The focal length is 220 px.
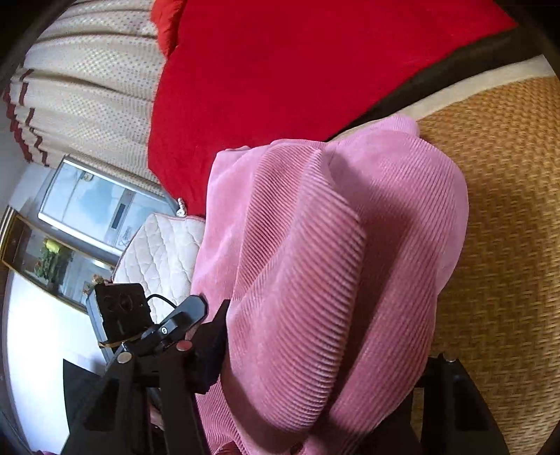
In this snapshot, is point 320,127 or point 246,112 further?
point 246,112

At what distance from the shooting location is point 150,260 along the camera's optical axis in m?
0.893

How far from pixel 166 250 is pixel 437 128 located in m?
1.027

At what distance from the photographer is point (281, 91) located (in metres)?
0.319

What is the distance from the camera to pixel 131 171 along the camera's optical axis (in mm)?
1213

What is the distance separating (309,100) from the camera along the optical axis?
0.302m

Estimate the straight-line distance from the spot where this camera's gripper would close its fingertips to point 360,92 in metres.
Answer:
0.309

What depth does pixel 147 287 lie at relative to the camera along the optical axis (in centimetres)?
83.5

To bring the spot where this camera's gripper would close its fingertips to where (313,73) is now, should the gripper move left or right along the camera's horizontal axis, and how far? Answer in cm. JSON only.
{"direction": "right", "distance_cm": 4.8}

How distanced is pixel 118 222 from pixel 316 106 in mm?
1525

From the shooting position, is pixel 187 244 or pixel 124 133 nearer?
pixel 187 244

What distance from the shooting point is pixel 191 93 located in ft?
1.480

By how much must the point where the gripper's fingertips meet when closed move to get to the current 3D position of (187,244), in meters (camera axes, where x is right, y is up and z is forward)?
(-0.330, 0.040, 0.559)

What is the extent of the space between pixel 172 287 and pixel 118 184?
1162 mm

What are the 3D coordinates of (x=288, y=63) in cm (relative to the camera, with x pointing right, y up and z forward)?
(0.9, 31.4, 27.3)

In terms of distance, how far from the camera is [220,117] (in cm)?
44.7

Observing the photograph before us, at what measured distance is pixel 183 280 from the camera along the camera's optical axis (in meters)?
0.648

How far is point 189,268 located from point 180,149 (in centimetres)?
42.1

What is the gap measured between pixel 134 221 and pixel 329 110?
1.501 m

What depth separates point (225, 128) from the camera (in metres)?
0.461

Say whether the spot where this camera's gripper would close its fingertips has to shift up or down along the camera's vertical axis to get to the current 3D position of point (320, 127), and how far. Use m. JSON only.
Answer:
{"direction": "up", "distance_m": 0.238}

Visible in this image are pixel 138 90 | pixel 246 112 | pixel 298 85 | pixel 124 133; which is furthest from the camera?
pixel 124 133

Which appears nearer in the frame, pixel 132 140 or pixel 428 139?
pixel 428 139

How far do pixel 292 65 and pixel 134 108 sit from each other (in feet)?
3.353

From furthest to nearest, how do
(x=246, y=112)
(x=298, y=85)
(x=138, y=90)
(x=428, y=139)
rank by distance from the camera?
1. (x=138, y=90)
2. (x=246, y=112)
3. (x=298, y=85)
4. (x=428, y=139)

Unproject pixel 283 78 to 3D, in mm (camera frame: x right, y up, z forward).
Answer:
(1, 298, 299)

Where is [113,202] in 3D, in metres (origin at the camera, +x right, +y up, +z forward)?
(-1.223, 0.316, 1.182)
